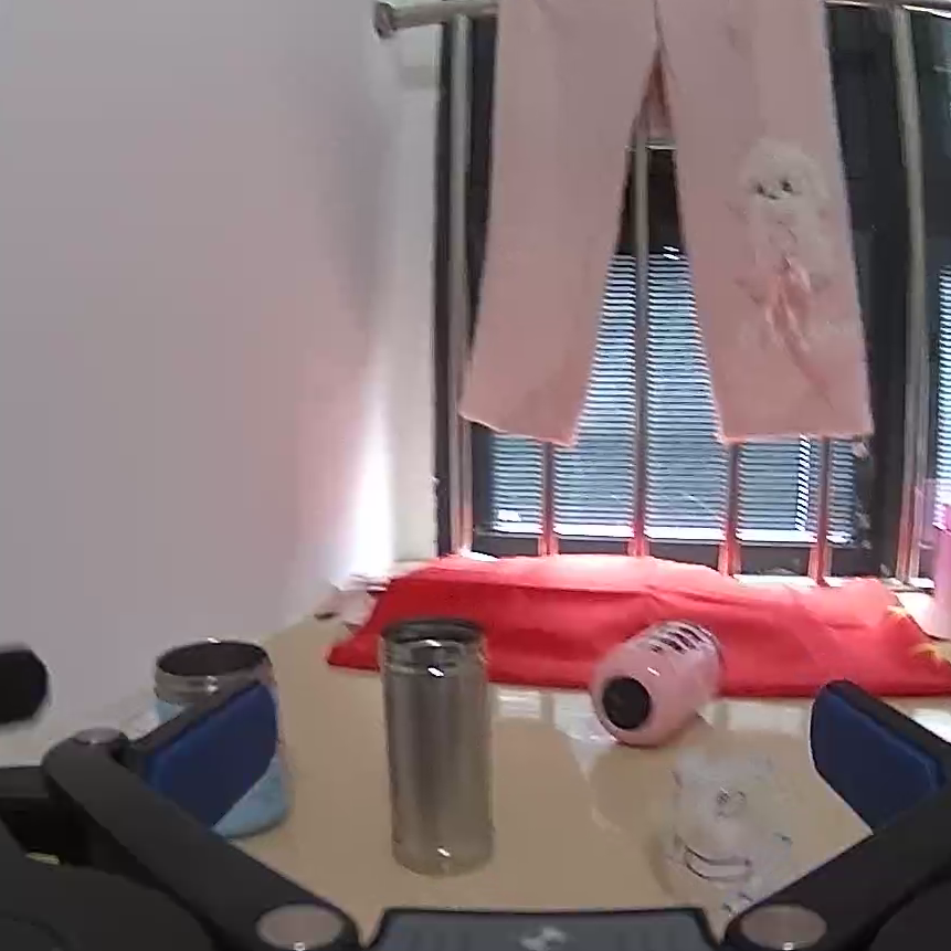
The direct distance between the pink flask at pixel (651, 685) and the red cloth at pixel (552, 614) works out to 12 inches.
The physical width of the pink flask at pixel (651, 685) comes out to 3 inches.
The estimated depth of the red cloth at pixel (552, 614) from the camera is 36 inches.
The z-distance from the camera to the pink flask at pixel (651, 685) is 24 inches.
